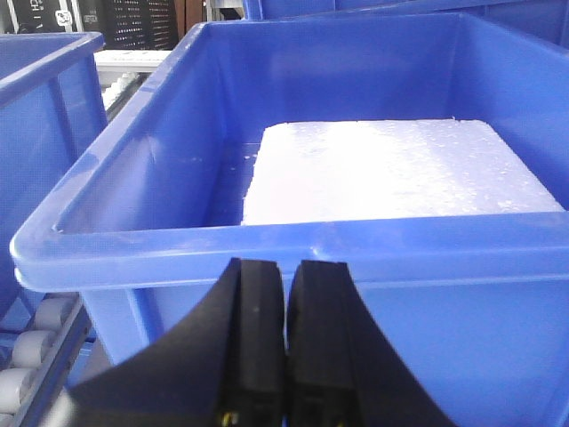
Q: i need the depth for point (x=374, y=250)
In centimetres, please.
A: 15.6 cm
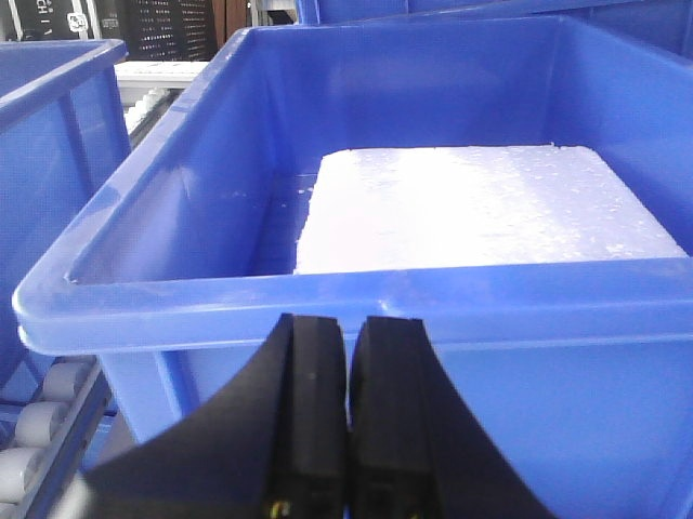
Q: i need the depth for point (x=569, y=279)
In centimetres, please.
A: 16.4 cm
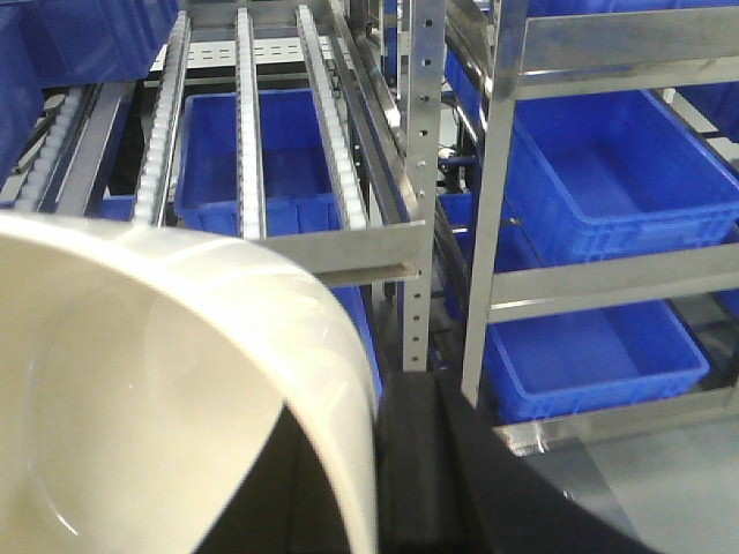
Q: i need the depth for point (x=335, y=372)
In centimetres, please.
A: 8.9 cm
